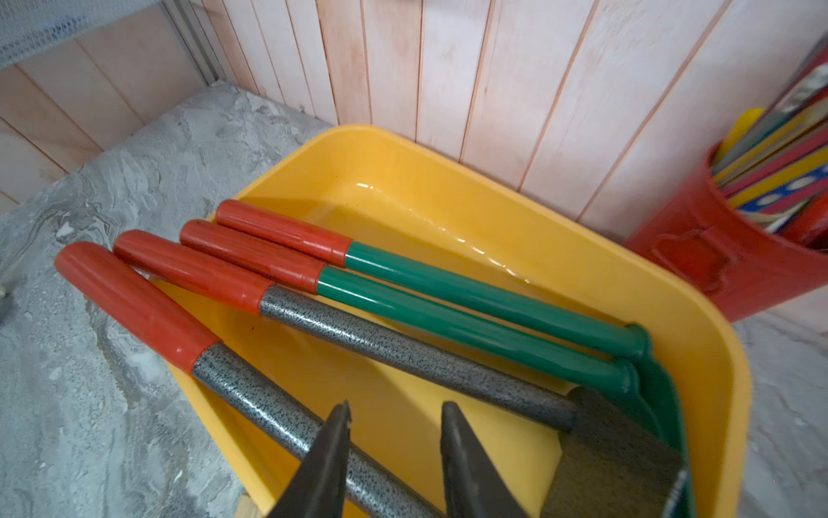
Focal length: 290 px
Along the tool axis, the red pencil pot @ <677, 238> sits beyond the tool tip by 12 centimeters.
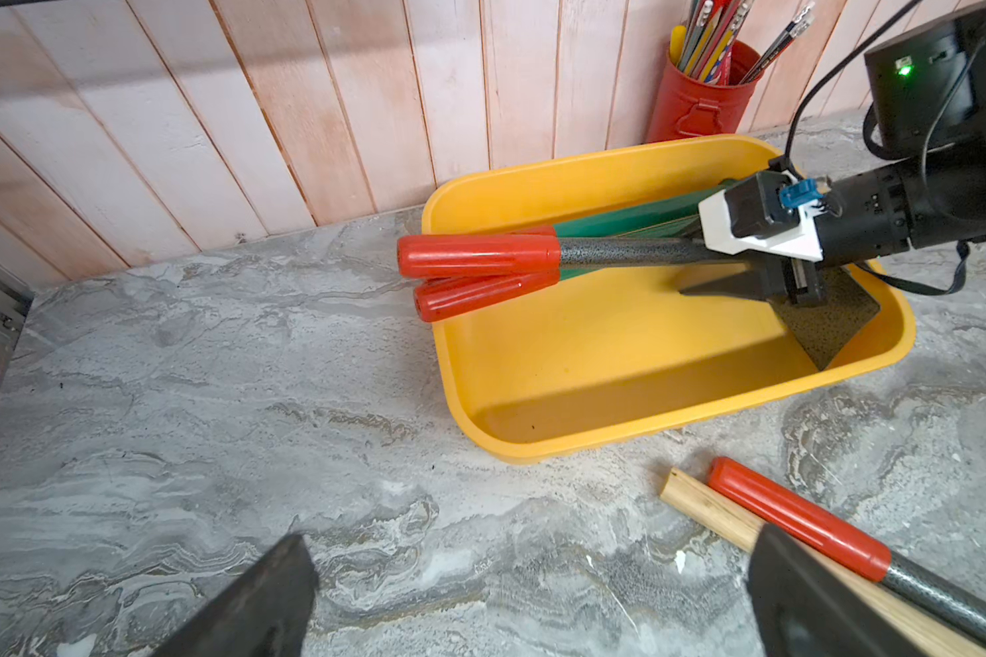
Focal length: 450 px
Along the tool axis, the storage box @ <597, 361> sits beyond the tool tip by 25 centimeters.
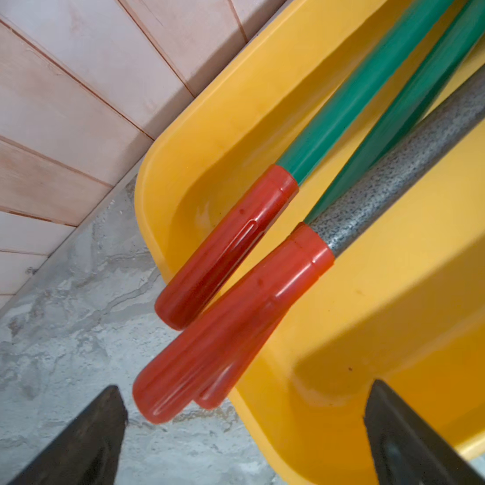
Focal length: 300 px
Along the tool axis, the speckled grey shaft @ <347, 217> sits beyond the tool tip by 7 centimeters.
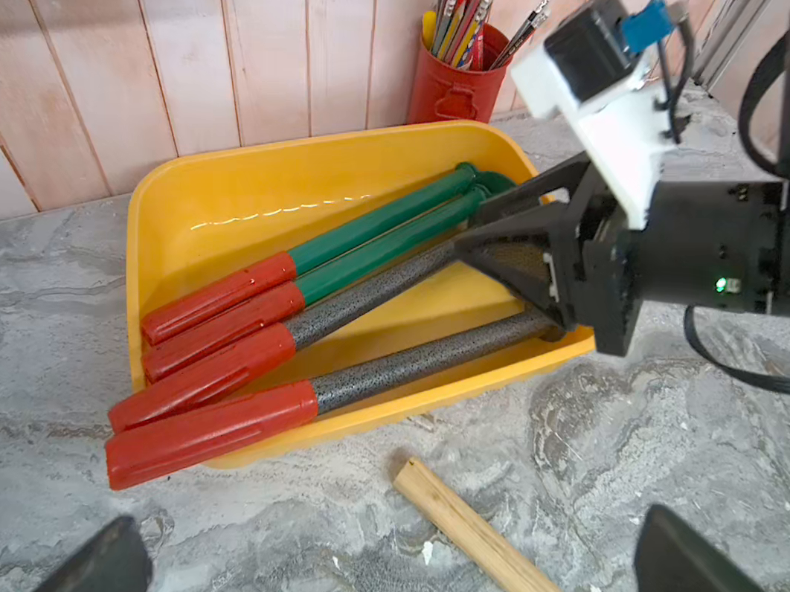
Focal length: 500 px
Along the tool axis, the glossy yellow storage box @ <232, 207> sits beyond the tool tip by 36 centimeters.
